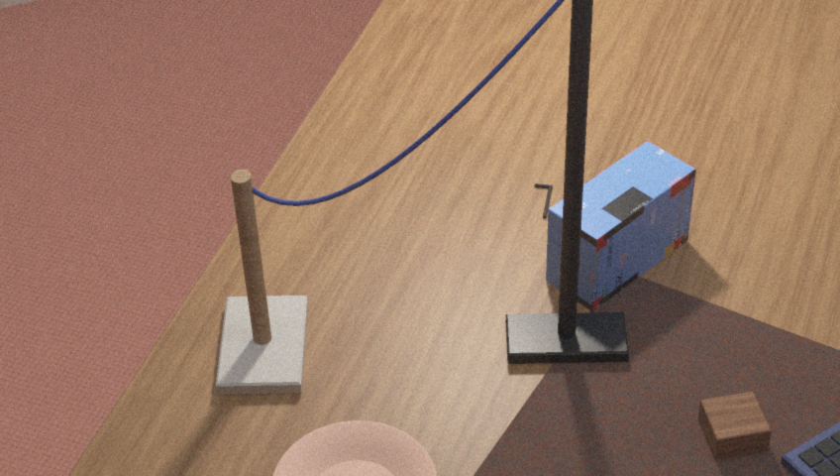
What would you say the width of the block at (734, 425) is? [meters] Answer in JSON. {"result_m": 0.06}
What's the straight distance from the box at (625, 222) over to the block at (734, 425)? [meters] Answer in JSON. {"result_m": 0.22}
